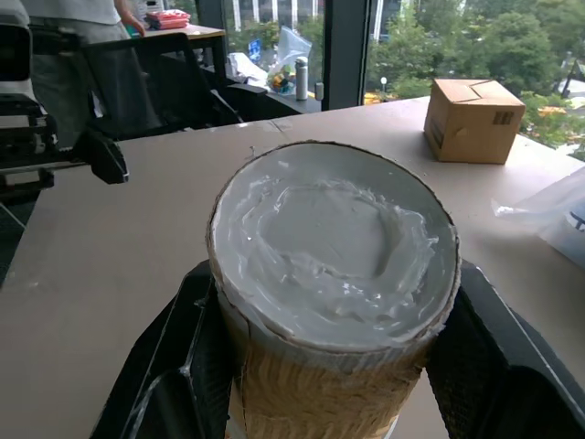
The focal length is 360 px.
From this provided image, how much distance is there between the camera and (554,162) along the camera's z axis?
0.51 metres

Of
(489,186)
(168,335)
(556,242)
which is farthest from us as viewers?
(489,186)

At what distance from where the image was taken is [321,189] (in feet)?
0.26

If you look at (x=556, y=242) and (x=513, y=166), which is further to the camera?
(x=513, y=166)

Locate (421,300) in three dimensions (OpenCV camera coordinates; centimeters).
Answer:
(2.4, 1.4, 6.4)

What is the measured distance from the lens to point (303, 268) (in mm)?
67

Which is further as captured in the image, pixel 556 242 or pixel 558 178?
pixel 558 178

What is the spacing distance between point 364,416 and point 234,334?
32mm

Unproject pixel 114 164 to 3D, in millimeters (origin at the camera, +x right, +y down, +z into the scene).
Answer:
(-118, -38, 246)

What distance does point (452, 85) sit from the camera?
547 millimetres

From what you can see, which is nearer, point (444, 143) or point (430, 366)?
point (430, 366)

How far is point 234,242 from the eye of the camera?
6.7 centimetres

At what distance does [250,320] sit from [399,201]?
0.04 metres

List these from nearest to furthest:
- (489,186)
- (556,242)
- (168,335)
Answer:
(168,335)
(556,242)
(489,186)

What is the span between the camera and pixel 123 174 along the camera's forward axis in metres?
0.25

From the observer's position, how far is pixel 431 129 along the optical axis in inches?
22.60

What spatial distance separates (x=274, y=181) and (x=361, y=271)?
0.03m

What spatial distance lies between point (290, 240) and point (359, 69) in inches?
51.59

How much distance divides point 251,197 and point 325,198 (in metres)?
0.02

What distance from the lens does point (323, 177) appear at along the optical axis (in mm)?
80

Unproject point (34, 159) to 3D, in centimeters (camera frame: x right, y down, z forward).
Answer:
(-16.8, -4.0, 23.7)

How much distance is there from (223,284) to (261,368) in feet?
0.06

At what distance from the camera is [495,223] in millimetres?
411
